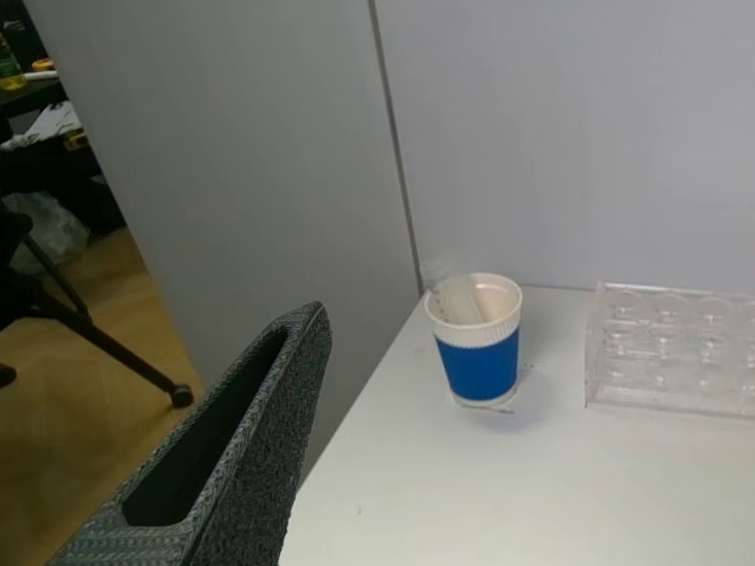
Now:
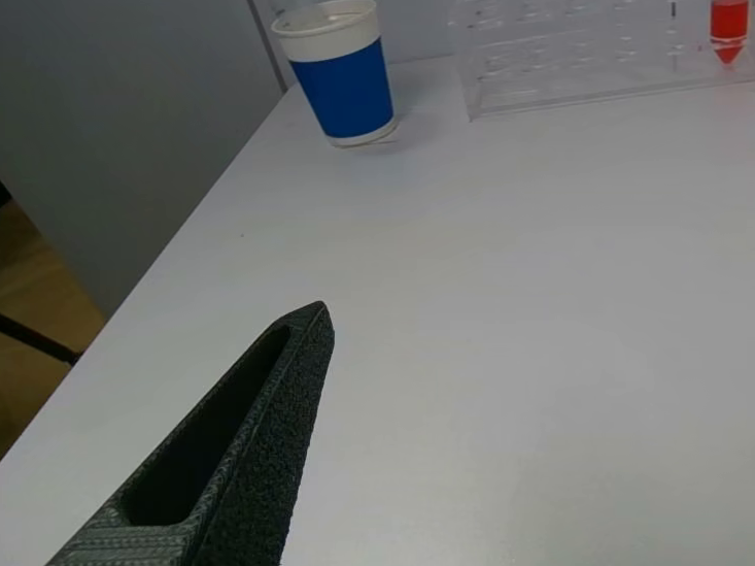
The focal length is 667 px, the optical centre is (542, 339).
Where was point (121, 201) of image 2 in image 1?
[253, 325]
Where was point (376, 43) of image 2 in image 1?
[514, 333]
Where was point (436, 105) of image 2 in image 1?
[556, 368]
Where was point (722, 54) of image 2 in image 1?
out of view
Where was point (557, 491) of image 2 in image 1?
out of view
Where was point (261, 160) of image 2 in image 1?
[389, 397]
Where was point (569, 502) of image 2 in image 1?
out of view
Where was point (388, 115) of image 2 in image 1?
[511, 383]
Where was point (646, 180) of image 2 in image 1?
[742, 561]
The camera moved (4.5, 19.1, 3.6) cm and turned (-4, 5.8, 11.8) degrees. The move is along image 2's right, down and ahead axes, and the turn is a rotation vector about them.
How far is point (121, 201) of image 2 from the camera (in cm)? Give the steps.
Same point in image 1: (253, 325)
Lens distortion: small
Without the rotation = (253, 325) rotated by (4, -5.8, -11.8) degrees = (168, 346)
Parallax in y = 346 - 201 = 145 px
Pixels from centre = 346 - 339 = 7 px
Depth = (focal length * move down - pixels from centre * move ahead) / parallax = (667 * 19.1 - 7 * 3.6) / 145 = (12739.7 - 25.2) / 145 = 12714.5 / 145 = 87.7 cm
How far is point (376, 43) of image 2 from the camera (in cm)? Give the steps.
Same point in image 1: (514, 333)
Lens distortion: small
Without the rotation = (514, 333) rotated by (4, -5.8, -11.8) degrees = (441, 299)
Parallax in y = 299 - 43 = 256 px
Pixels from centre = 299 - 339 = -40 px
Depth = (focal length * move down - pixels from centre * move ahead) / parallax = (667 * 19.1 - (-40) * 3.6) / 256 = (12739.7 - (-144)) / 256 = 12883.7 / 256 = 50.3 cm
